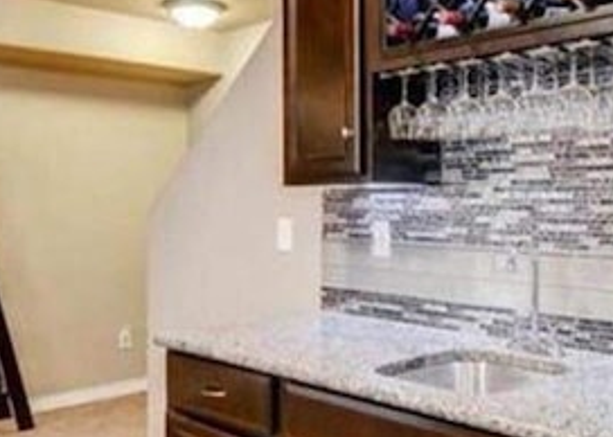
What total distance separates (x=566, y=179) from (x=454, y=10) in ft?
1.77

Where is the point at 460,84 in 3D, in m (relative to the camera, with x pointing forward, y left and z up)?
(2.37, -0.44, 0.38)

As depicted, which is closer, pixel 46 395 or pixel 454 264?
pixel 454 264

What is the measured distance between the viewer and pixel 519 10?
2013 millimetres

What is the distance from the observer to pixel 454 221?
2529mm

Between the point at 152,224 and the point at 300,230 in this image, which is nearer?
the point at 300,230

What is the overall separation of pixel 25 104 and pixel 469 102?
3.69 m

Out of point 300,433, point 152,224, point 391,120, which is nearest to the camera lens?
point 300,433

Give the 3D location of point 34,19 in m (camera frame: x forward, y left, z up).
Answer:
(4.71, 1.49, 1.10)

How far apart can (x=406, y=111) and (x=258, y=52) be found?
0.97 metres

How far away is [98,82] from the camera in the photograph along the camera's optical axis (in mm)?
5597

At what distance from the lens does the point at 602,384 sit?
1.84 meters

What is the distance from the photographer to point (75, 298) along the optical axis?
5524 mm

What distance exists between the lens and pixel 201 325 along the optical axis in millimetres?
3544

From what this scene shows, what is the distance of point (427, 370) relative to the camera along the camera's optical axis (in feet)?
7.29

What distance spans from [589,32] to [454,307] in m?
0.98

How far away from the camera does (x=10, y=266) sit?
5230mm

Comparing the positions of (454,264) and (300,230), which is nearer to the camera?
(454,264)

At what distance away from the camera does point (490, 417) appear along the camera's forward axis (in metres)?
1.60

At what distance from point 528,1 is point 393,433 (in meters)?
1.07

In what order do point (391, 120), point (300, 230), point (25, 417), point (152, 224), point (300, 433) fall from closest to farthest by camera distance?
point (300, 433)
point (391, 120)
point (300, 230)
point (152, 224)
point (25, 417)

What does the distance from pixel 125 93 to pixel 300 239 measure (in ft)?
10.1

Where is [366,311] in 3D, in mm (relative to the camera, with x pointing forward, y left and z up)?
(2795, -201, -309)
